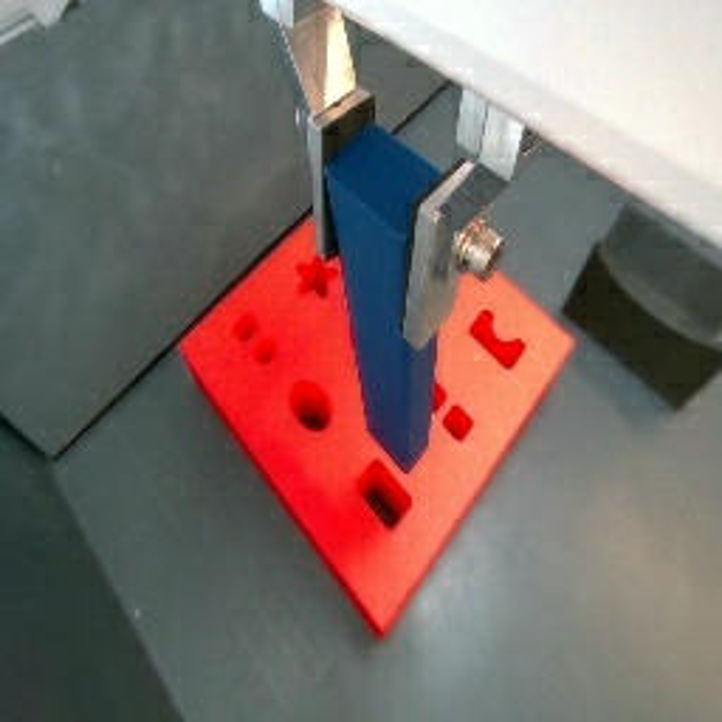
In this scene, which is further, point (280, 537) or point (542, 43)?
point (280, 537)

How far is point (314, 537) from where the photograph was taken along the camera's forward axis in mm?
296

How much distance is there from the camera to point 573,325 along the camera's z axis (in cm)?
41.8

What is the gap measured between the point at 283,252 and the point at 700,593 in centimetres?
38.3

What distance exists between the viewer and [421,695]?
0.302 meters

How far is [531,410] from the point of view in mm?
346

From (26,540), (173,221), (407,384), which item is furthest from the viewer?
(173,221)

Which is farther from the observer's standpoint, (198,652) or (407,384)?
(198,652)

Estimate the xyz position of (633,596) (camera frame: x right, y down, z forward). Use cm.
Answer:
(20.8, 12.9, 32.4)

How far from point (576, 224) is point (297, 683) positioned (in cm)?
42.4

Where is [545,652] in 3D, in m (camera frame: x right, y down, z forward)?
(0.137, 0.154, 0.311)

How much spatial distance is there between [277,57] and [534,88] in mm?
428

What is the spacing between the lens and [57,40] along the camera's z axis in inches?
13.40

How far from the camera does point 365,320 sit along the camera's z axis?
0.175 meters

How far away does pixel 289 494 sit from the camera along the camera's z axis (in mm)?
308

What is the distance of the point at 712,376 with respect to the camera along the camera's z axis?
13.59 inches

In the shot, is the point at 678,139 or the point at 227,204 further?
the point at 227,204

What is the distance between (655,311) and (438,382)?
0.187 m

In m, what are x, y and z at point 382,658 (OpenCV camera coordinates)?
(0.021, 0.156, 0.311)

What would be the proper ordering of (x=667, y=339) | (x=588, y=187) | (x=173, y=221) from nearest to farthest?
(x=667, y=339), (x=173, y=221), (x=588, y=187)

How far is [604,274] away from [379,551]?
26.1cm

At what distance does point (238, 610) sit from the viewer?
0.325m

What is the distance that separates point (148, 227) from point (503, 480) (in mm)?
346
